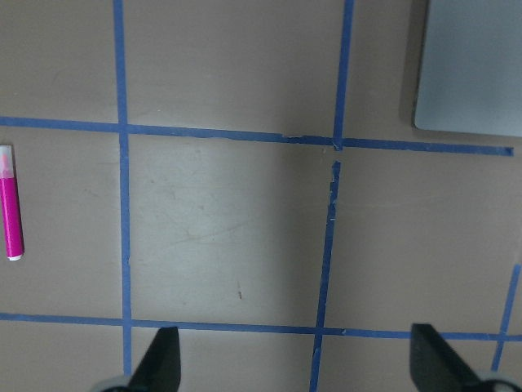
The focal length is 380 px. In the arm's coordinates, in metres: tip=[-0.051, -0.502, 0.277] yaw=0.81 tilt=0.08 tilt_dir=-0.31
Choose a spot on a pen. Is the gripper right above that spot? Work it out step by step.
Pen: pixel (8, 181)
Going straight down, the gripper lands at: (266, 201)
Offset right in the image ~ -0.290 m
Offset up in the image ~ 0.032 m
Image right, in the arm's axes = (cos(yaw), sin(yaw)) = (cos(0.81), sin(0.81)) = (0.689, 0.724)
Image up, in the arm's axes = (-sin(yaw), cos(yaw)) = (-0.724, 0.689)
Move = offset right * image right + offset up * image up = -0.290 * (0.689, 0.724) + 0.032 * (-0.724, 0.689) = (-0.223, -0.188) m
Target = tip + move = (-0.051, -0.502) + (-0.223, -0.188) = (-0.274, -0.690) m
Length of the move = sqrt((-0.223)**2 + (-0.188)**2) = 0.292 m
Lined up (within 0.02 m)? 0.292 >= 0.02, so no
